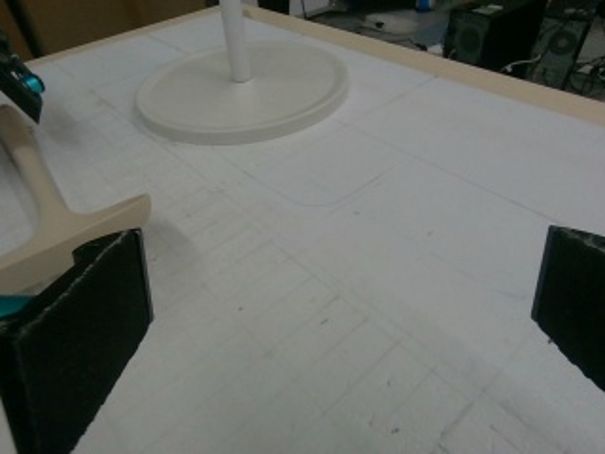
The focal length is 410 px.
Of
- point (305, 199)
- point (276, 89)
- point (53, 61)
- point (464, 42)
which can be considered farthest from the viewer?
point (464, 42)

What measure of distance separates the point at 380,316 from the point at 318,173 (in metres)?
0.128

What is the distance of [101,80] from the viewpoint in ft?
1.500

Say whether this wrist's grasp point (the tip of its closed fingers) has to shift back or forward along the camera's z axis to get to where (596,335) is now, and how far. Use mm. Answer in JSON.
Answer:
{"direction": "back", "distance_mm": 34}

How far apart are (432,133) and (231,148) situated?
0.529ft

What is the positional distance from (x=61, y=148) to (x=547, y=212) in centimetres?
37.7

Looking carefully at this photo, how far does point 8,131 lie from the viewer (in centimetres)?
33.6

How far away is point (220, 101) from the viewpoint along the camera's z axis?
0.374 meters

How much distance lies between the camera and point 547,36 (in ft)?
4.739

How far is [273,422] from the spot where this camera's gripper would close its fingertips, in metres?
0.097

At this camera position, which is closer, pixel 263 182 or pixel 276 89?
pixel 263 182

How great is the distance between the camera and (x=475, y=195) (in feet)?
0.886

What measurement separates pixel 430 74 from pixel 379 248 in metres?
0.253

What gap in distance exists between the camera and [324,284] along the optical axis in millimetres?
223

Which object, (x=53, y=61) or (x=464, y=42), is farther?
(x=464, y=42)

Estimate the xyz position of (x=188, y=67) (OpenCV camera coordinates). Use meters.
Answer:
(-0.123, -0.172, 0.439)

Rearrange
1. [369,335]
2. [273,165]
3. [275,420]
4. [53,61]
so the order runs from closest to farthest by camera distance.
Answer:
[275,420] < [369,335] < [273,165] < [53,61]

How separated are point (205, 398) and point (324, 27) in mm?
507

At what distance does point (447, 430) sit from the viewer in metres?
0.165

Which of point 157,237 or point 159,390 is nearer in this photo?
point 159,390

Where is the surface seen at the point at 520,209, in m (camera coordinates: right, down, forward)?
(0.136, -0.011, 0.257)

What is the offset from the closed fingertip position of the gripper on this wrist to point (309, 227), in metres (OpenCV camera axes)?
(-0.003, -0.006, 0.144)

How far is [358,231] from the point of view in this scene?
0.252 m

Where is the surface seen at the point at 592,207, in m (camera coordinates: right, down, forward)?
(0.179, -0.012, 0.255)

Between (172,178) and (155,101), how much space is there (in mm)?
121

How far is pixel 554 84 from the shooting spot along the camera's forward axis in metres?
1.514

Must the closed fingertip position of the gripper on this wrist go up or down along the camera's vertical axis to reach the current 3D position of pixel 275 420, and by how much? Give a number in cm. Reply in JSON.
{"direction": "down", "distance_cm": 7.5}
